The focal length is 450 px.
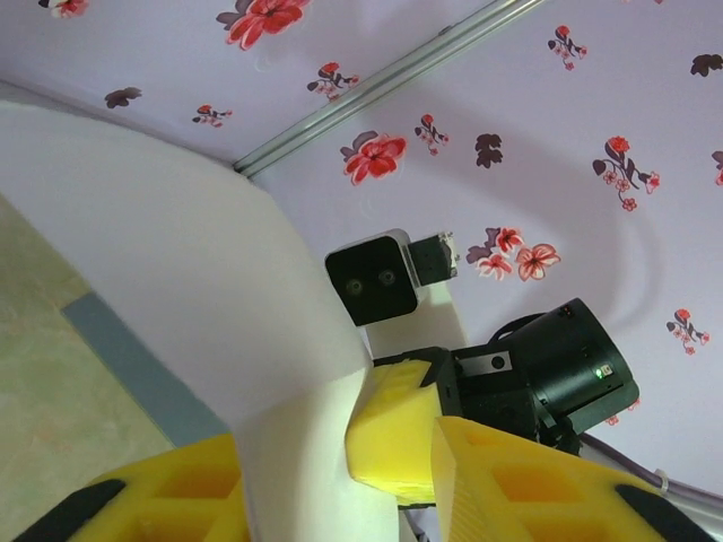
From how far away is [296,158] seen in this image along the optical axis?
32.09 inches

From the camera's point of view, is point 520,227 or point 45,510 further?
point 520,227

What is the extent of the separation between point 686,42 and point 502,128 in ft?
0.936

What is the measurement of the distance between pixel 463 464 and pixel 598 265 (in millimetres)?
730

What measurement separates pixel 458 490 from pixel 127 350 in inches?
14.94

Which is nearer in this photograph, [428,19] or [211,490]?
[211,490]

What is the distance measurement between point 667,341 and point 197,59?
0.775 meters

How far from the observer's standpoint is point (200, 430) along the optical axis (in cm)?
41.5

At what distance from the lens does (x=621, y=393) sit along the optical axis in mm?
248

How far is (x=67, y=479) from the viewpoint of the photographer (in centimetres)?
28.9

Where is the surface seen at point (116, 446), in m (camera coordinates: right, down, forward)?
(-0.184, 0.133, 0.331)

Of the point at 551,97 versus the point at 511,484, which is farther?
the point at 551,97

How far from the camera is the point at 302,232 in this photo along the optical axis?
820mm

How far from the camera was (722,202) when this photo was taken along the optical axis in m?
0.658

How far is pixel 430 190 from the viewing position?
761mm

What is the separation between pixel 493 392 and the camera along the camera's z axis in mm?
201

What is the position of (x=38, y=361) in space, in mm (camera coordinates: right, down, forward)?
(-226, 64, 308)

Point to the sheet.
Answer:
[170,248]
